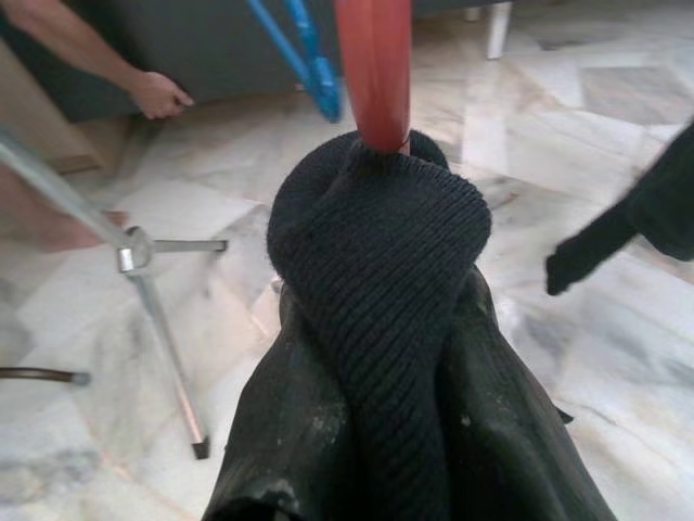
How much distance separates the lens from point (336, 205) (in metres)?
0.069

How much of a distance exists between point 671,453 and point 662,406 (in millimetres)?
73

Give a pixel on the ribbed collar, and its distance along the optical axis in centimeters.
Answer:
[380,228], 6.6 centimeters

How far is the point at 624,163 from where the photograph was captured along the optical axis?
1021mm

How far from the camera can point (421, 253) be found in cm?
6.4

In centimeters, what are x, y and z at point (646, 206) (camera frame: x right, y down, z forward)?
(33.8, -6.4, 49.6)

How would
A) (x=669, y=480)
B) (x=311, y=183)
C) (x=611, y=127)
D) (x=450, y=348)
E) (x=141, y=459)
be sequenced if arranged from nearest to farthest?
(x=450, y=348) < (x=311, y=183) < (x=669, y=480) < (x=141, y=459) < (x=611, y=127)

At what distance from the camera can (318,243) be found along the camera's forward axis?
66mm

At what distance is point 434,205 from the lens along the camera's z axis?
69 mm

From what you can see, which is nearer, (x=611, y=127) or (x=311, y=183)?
(x=311, y=183)

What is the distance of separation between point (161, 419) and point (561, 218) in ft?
2.985

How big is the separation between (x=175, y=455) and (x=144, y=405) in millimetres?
120

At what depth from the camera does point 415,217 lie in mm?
68

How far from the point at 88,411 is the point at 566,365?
0.894 meters

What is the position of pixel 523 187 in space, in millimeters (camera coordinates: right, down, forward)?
(406, -177, 1020)

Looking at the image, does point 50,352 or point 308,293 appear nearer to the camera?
point 308,293

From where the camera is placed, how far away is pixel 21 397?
86.6cm

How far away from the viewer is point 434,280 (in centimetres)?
6.3
